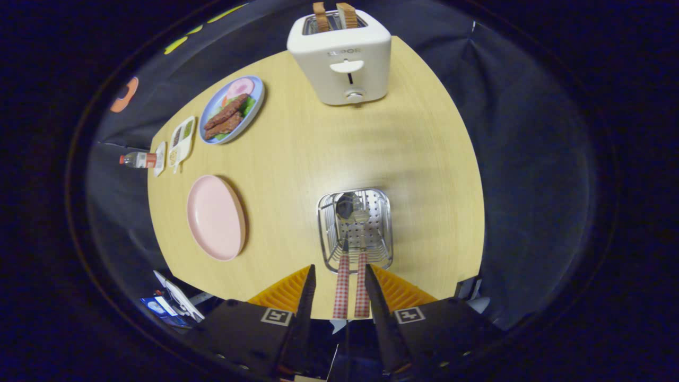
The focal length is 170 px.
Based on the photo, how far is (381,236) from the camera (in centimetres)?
26.4

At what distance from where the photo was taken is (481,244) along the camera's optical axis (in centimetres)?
24.7

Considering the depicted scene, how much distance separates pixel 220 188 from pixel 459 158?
0.49 metres

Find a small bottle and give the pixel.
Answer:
[139, 159]

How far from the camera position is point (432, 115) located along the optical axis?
0.26 m

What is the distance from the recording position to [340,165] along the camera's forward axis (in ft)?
0.92

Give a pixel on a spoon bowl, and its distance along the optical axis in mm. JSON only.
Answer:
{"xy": [347, 206], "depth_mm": 252}

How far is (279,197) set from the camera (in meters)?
0.29

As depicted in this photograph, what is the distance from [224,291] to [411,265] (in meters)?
0.50

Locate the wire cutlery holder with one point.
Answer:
(385,228)

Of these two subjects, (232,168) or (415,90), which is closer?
(415,90)

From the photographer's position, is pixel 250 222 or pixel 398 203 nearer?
pixel 398 203

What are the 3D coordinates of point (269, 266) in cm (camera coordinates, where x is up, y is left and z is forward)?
(-16.7, 15.3, 29.6)

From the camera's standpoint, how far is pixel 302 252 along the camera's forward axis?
0.945ft

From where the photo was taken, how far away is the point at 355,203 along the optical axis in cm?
25.8

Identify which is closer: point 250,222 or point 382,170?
point 382,170

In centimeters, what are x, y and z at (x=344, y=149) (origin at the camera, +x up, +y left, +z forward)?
(8.8, -0.1, 28.0)

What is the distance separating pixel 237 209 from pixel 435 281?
1.351 feet

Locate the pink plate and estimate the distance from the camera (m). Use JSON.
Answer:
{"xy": [215, 217], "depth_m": 0.309}

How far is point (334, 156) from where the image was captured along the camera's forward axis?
281mm

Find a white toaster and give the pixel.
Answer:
(342, 58)

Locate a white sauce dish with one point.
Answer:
(181,140)

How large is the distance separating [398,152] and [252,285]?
448 mm
